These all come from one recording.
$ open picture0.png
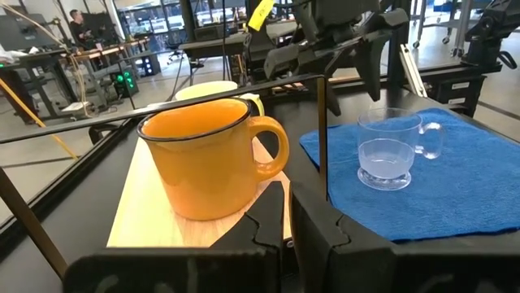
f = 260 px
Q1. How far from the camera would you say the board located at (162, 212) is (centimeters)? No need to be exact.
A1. 28 cm.

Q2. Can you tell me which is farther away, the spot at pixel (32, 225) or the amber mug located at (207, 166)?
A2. The amber mug located at (207, 166).

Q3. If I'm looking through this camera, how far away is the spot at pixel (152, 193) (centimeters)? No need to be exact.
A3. 31 cm.

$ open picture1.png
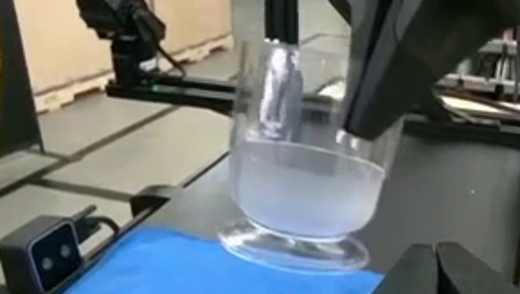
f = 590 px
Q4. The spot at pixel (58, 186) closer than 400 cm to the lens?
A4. Yes.

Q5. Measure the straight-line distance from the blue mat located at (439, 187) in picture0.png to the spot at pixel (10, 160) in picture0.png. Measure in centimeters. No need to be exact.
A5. 363 cm.

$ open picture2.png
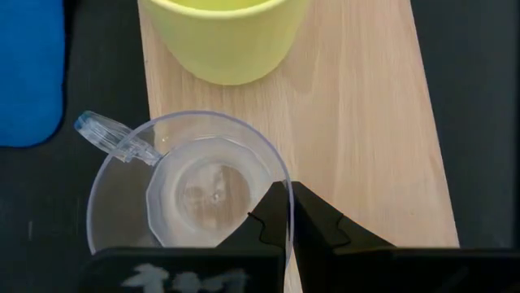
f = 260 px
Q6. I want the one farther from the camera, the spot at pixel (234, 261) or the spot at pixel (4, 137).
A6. The spot at pixel (4, 137).

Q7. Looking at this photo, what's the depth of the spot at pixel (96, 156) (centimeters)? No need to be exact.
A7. 22 cm.

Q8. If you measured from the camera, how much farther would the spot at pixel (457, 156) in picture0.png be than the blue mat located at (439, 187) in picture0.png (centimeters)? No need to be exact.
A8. 5 cm.

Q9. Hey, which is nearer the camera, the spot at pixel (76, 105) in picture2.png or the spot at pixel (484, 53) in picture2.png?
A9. The spot at pixel (76, 105) in picture2.png.

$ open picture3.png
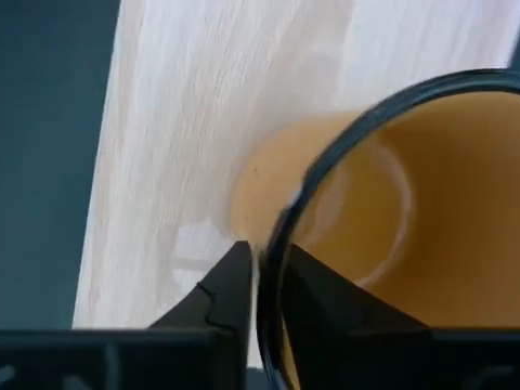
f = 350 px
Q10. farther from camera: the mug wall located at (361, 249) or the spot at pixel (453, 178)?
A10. The mug wall located at (361, 249).

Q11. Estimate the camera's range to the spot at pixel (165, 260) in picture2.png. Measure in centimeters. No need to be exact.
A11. 3 cm.

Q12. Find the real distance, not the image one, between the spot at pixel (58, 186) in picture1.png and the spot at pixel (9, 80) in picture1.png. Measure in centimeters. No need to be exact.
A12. 52 cm.

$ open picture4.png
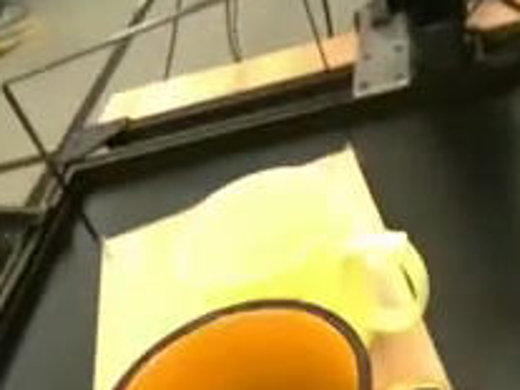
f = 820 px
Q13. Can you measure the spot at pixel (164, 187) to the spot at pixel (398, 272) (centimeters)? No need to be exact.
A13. 39 cm.

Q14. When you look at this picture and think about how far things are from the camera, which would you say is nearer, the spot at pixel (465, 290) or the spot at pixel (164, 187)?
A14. The spot at pixel (465, 290).

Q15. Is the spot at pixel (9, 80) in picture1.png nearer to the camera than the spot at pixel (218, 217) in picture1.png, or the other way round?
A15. The spot at pixel (218, 217) in picture1.png.

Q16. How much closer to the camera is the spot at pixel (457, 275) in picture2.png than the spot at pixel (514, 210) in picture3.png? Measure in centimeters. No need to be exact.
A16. 10 cm.

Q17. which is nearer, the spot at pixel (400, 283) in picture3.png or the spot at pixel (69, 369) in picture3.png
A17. The spot at pixel (69, 369) in picture3.png.

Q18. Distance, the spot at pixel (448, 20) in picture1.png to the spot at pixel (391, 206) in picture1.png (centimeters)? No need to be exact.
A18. 37 cm.

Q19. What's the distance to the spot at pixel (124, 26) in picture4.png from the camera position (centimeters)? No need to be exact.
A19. 349 cm.

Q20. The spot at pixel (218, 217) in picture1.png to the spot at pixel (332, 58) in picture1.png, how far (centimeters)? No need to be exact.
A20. 35 cm.

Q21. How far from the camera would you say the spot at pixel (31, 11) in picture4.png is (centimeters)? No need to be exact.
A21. 405 cm.

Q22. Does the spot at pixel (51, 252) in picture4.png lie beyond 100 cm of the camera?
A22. No.

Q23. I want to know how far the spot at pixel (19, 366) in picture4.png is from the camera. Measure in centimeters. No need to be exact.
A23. 60 cm.

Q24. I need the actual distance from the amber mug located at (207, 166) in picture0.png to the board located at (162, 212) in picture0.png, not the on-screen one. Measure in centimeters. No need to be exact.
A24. 9 cm.

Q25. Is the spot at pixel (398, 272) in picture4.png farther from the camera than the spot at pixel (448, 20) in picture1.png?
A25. Yes.

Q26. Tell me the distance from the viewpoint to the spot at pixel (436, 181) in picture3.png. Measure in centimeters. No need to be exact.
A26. 16 cm.

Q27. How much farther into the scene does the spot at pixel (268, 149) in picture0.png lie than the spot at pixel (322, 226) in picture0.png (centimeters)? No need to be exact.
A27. 40 cm.

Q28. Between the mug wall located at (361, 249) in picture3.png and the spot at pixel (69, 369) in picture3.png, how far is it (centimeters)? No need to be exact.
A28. 16 cm.

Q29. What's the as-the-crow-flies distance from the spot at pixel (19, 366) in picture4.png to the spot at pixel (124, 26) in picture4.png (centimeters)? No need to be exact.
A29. 302 cm.

